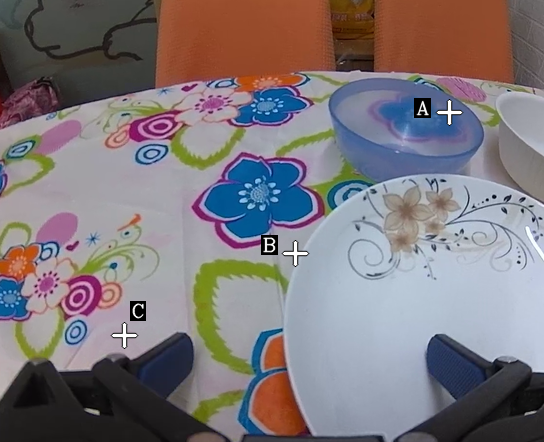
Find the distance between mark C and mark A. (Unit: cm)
25

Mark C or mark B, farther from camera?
mark B

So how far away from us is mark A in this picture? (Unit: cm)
22

